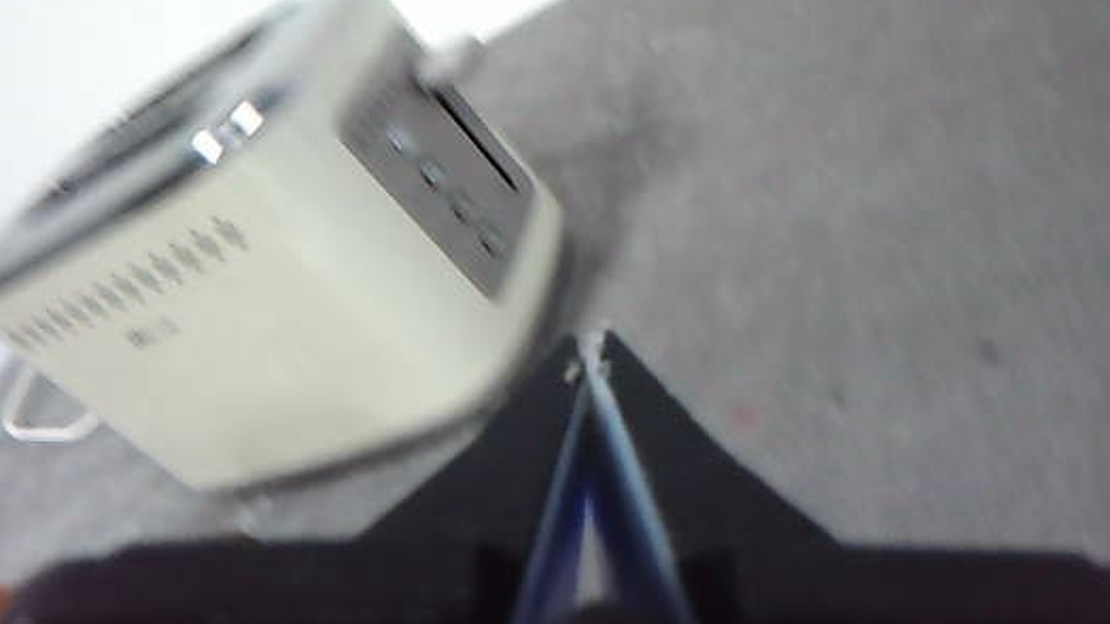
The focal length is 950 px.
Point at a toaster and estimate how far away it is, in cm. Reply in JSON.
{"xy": [287, 270], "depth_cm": 38.6}
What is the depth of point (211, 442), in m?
0.47
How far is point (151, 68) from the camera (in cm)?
95.8
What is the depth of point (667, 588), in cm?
7.7
